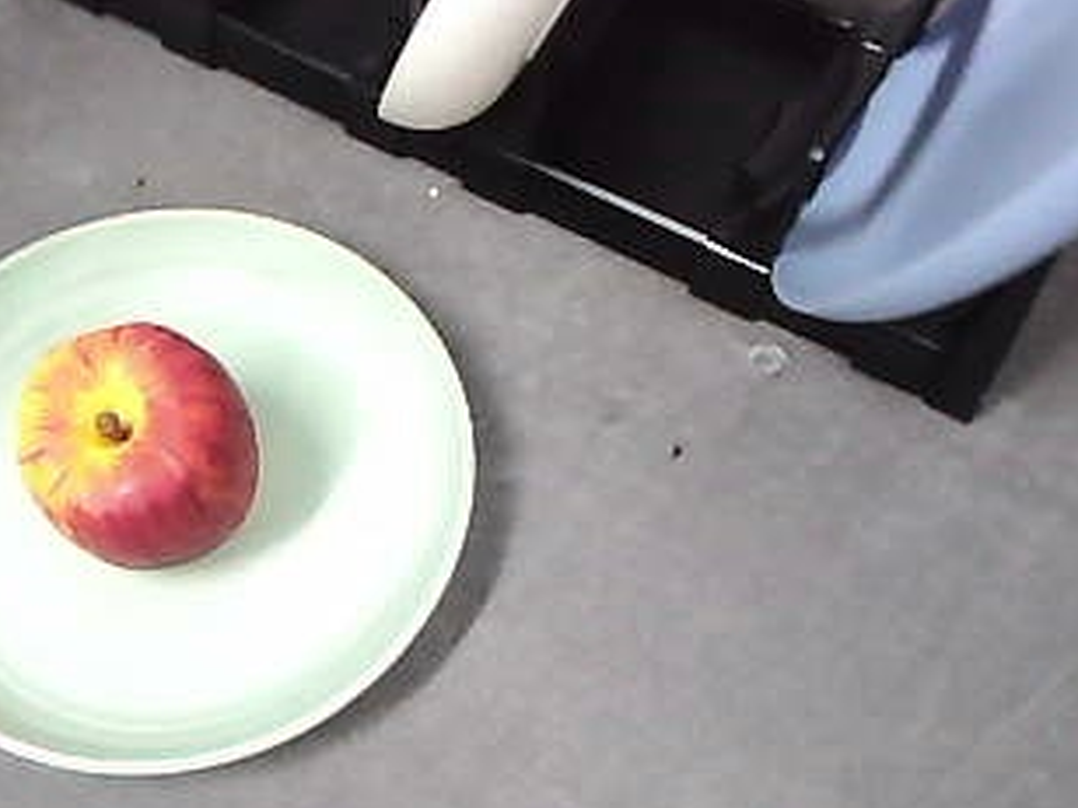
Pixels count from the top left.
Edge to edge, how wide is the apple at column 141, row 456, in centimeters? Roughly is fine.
7
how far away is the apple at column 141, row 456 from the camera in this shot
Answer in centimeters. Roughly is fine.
44
